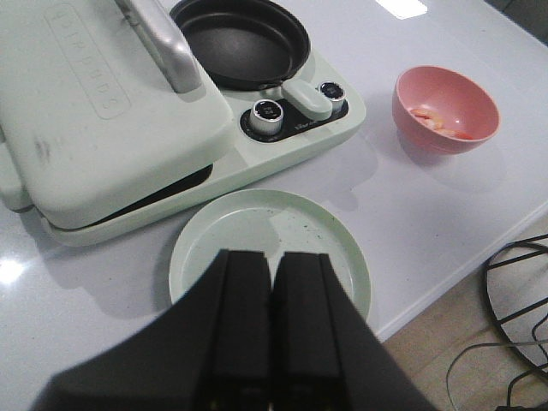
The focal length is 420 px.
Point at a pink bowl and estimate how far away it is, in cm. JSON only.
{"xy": [438, 90], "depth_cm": 57.4}
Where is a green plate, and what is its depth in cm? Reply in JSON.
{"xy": [271, 222], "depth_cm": 43.3}
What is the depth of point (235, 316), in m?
0.09
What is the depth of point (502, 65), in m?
0.70
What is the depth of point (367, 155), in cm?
52.4
